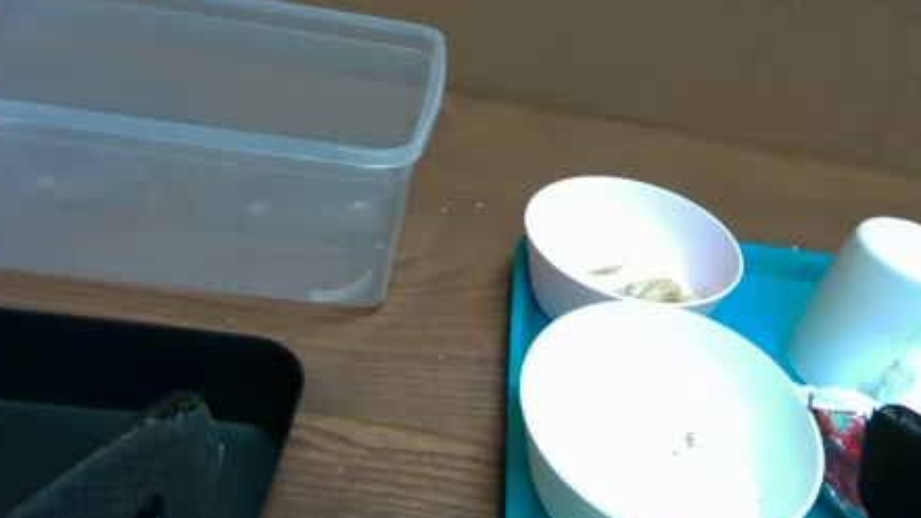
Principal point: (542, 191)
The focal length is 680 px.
**Question:** Express the location of the cup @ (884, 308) relative to the camera as a 3D vector in cm, with the axes being x right, y down, z forward.
**Answer:** (16.6, 5.5, 32.5)

